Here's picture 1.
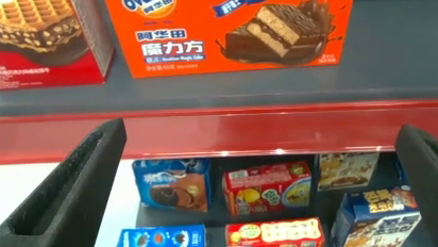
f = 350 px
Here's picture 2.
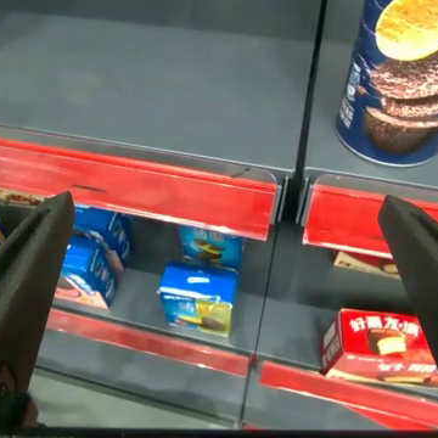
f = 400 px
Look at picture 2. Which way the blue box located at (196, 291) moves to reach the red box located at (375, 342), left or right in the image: right.
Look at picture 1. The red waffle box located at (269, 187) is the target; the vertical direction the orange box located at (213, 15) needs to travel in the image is down.
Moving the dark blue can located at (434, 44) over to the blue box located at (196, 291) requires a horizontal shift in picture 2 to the left.
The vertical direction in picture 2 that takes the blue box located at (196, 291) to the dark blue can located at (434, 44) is up.
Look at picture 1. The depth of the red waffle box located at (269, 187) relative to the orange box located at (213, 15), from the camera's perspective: farther.
